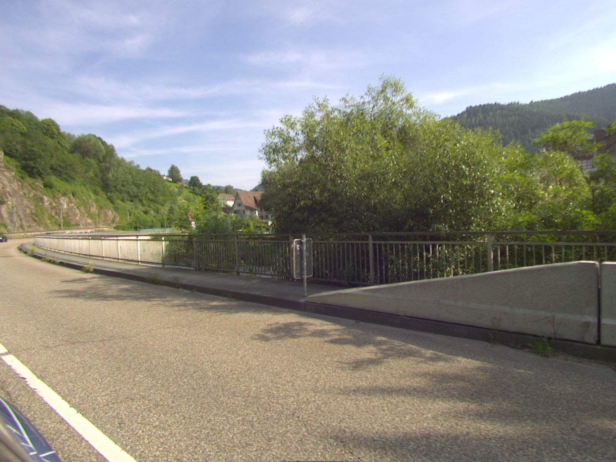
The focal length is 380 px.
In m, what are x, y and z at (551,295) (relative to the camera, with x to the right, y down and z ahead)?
(2.96, 0.77, 4.59)

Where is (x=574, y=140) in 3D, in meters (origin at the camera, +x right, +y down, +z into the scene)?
(3.71, -1.22, 5.21)

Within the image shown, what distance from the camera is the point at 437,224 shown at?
7.99m

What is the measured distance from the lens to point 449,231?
6.77 m

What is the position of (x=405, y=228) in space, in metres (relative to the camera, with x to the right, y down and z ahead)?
(2.15, -0.06, 8.37)

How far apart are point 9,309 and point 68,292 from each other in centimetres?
225

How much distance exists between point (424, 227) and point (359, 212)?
5.78 ft

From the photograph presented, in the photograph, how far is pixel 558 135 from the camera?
5.39 m

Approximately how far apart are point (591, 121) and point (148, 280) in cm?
1127

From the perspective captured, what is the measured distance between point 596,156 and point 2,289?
14.7 metres

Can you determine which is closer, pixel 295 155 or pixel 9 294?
pixel 295 155

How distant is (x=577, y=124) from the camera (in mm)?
5049

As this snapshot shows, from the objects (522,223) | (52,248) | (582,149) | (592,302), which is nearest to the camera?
(592,302)

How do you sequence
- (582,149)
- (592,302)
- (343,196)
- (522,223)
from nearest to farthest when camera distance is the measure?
(592,302), (582,149), (522,223), (343,196)

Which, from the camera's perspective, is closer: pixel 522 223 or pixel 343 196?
pixel 522 223

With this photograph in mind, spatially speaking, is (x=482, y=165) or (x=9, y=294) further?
(x=9, y=294)

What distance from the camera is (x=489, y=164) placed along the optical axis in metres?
7.15

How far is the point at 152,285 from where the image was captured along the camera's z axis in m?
11.6

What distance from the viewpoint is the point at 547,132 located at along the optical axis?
5.60 metres

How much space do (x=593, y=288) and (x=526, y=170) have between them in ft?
7.43

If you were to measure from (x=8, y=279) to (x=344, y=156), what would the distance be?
526 inches

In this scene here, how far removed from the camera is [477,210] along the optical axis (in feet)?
22.2

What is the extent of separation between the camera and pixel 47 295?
33.3 ft
